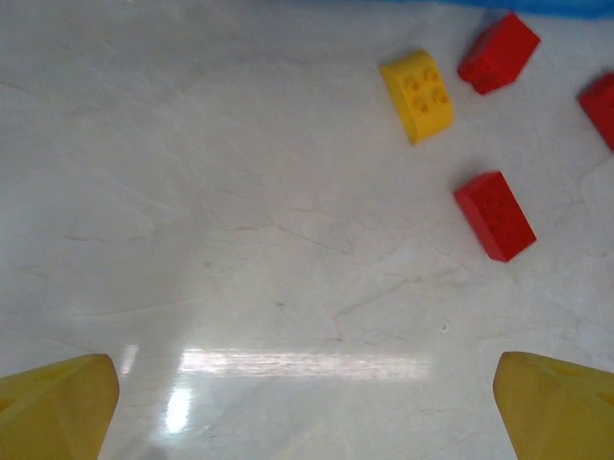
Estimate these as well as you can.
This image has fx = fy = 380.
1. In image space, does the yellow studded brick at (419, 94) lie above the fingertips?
Yes.
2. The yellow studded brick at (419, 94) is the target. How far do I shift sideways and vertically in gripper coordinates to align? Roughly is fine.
You'd move 8 centimeters right and 4 centimeters up.
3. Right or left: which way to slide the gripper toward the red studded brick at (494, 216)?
Right.
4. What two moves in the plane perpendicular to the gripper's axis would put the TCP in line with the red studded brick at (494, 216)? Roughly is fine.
Move the gripper 14 centimeters right and 4 centimeters down.
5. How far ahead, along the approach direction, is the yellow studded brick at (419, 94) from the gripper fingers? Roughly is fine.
21 centimeters along the approach axis.
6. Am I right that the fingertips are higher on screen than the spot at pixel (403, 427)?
Yes.
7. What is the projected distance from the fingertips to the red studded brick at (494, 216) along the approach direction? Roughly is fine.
Close to 19 centimeters.
